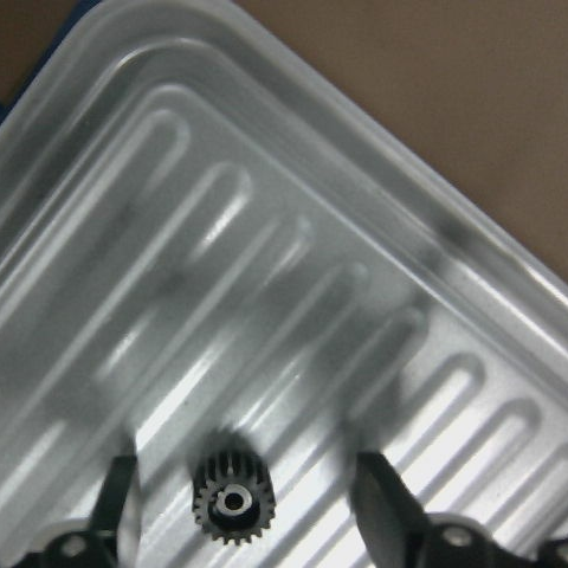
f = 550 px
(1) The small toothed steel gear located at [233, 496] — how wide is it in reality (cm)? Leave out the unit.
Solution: 2.0
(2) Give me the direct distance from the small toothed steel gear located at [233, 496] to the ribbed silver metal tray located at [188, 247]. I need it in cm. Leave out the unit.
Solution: 6.4
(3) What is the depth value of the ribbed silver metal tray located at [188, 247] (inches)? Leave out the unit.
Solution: 5.5
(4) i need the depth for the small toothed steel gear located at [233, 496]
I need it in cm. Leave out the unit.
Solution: 14.0
